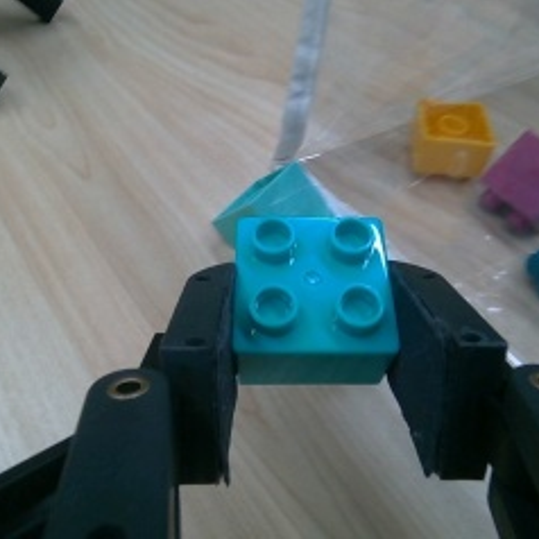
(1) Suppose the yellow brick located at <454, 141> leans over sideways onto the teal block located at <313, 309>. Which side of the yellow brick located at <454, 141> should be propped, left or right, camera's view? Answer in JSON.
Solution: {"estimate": "left"}
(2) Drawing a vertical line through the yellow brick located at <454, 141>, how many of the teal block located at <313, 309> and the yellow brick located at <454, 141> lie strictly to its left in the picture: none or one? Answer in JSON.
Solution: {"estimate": "one"}
